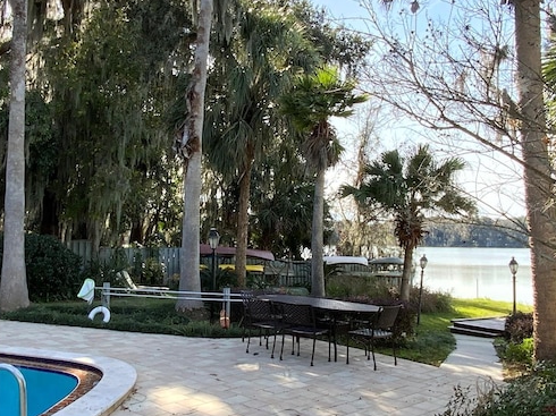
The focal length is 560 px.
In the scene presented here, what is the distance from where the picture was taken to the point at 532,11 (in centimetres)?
351

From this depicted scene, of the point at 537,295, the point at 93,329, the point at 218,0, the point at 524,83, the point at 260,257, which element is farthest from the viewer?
the point at 260,257

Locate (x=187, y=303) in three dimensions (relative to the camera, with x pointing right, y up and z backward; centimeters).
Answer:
(-183, -194, -1122)

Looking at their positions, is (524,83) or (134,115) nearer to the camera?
(524,83)

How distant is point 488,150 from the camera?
2.95 metres

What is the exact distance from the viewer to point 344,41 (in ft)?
68.0

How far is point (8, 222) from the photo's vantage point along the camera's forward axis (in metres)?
12.3

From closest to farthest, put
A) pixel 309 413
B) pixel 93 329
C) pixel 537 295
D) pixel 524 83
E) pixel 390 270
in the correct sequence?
pixel 524 83 → pixel 309 413 → pixel 537 295 → pixel 93 329 → pixel 390 270

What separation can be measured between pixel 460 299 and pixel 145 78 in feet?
47.6

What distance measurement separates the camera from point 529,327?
9415 millimetres

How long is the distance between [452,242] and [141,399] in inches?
131

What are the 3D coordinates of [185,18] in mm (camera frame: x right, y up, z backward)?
(-2762, 5647, -16536)

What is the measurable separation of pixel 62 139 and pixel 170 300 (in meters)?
5.84

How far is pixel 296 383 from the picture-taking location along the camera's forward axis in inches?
244

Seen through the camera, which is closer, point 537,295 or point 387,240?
point 537,295

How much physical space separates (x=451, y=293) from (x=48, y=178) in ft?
44.9

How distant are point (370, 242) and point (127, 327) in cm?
1830

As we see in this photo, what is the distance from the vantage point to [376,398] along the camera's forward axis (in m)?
5.72

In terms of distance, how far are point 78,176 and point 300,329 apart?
10.4 metres

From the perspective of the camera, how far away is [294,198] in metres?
23.4

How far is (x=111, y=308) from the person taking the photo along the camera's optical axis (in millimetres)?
11986

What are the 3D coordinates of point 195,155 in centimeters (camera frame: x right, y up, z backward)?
(-170, 107, -1141)

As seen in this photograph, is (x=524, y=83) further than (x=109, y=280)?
No
